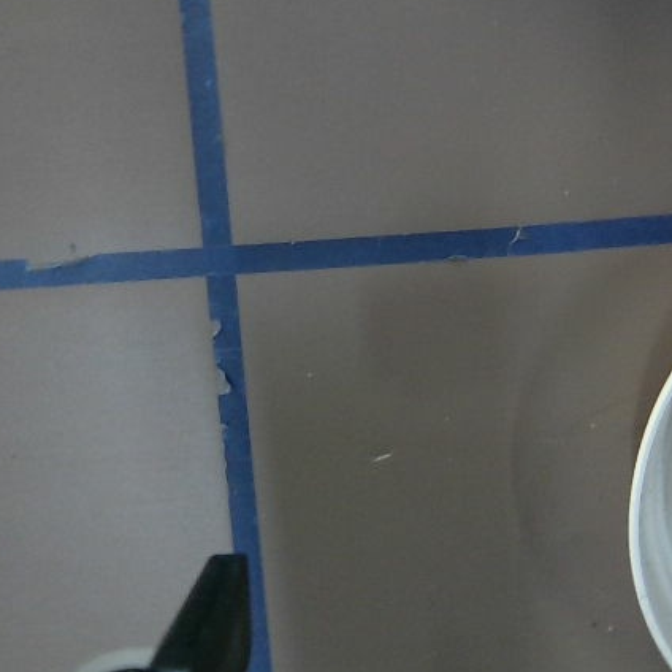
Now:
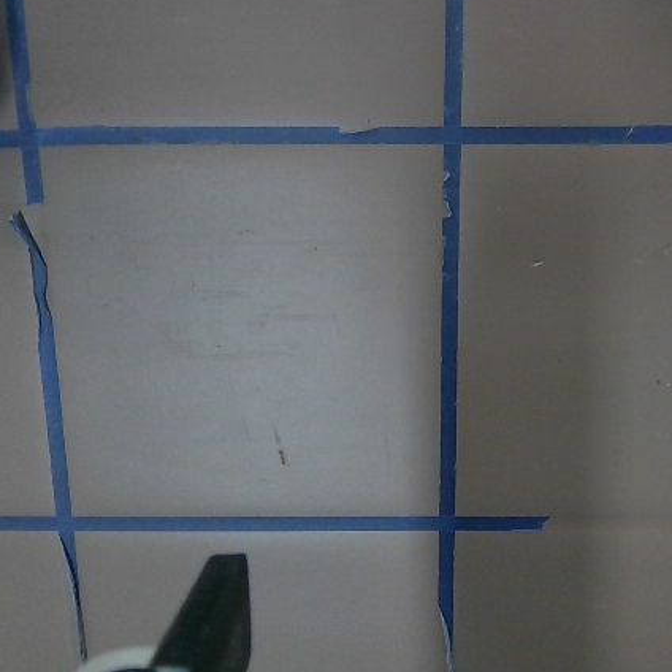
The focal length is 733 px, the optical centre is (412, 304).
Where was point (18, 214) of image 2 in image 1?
out of view
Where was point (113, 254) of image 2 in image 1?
out of view
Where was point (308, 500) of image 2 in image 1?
out of view
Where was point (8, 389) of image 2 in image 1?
out of view
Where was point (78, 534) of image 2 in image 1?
out of view
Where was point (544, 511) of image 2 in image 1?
out of view
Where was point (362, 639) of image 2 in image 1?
out of view
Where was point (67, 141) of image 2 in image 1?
out of view
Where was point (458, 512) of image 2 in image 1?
out of view
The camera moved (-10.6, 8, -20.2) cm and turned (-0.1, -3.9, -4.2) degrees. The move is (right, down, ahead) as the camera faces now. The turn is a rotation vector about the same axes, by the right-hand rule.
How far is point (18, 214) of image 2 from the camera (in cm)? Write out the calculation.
Match in image 1: out of view, so can't triangulate
Depth by eye ≈ 43.0 cm
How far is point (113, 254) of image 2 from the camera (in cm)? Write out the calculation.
Match in image 1: out of view, so can't triangulate
Depth by eye ≈ 43.4 cm
